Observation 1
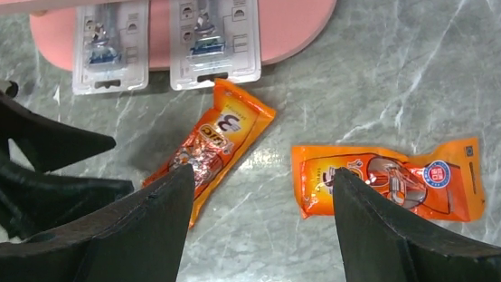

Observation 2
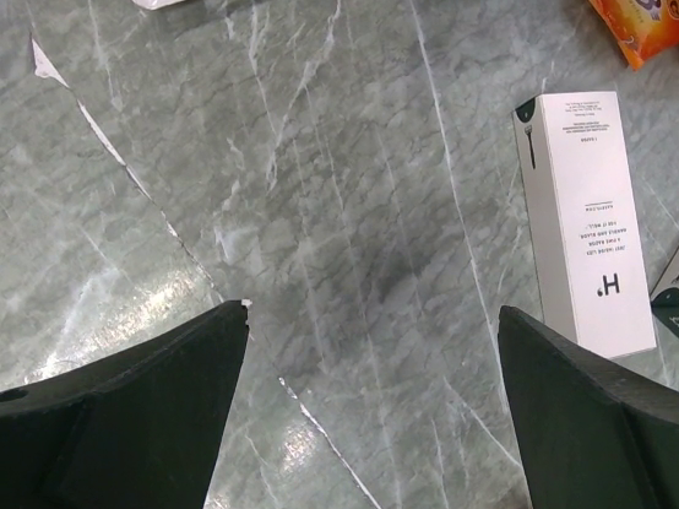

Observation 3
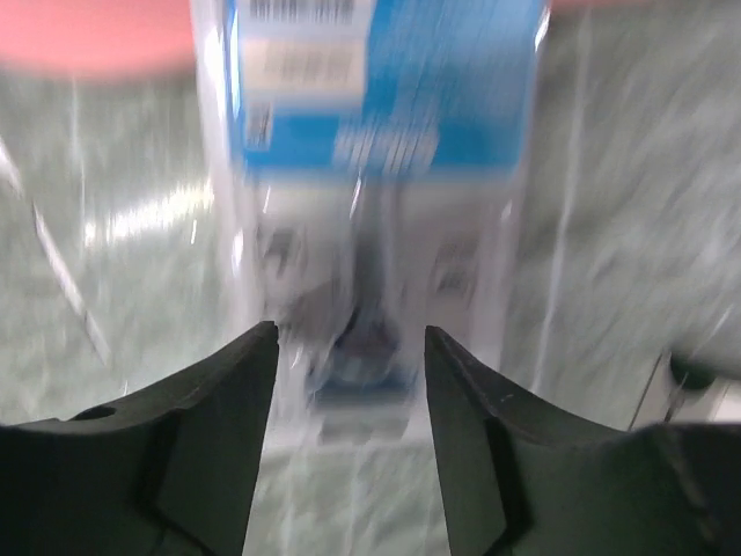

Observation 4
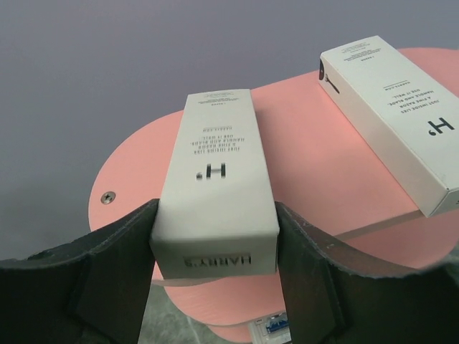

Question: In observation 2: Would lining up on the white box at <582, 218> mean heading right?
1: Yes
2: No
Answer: 1

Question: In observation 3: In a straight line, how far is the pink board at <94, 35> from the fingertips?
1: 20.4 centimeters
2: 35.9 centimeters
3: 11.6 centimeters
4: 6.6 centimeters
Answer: 3

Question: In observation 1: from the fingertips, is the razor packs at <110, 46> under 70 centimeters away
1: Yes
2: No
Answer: 1

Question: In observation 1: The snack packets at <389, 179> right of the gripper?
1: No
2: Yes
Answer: 2

